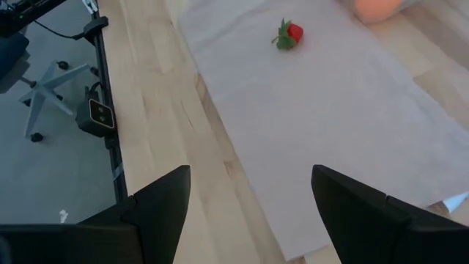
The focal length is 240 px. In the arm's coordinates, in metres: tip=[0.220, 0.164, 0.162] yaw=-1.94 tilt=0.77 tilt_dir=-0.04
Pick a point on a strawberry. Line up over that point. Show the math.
Strawberry: at (290, 30)
Where the gripper would land: (290, 204)
Offset right in the image ≈ 0.021 m
Offset up in the image ≈ 0.227 m
Image right, in the arm's axes = (cos(yaw), sin(yaw)) = (cos(-1.94), sin(-1.94)) = (-0.361, -0.933)
Image up, in the arm's axes = (-sin(yaw), cos(yaw)) = (0.933, -0.361)
Move = offset right × image right + offset up × image up = 0.021 × (-0.361, -0.933) + 0.227 × (0.933, -0.361) = (0.204, -0.102) m
Target = tip + move = (0.220, 0.164) + (0.204, -0.102) = (0.424, 0.062) m
Length of the move = √(0.204² + (-0.102)²) = 0.228 m
Lined up before the move (within 0.02 m)? 0.228 ≥ 0.02, so no
